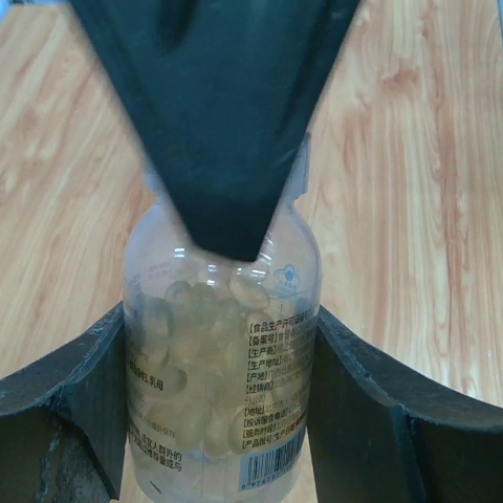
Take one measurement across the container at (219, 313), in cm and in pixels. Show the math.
True size ≈ 4.6 cm
Opposite edges: (125, 322), (316, 317)
Size in pixels = √((316 - 125)² + (322 - 317)²) = 191 px
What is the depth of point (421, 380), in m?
0.09
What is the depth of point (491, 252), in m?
0.40
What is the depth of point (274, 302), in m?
0.10
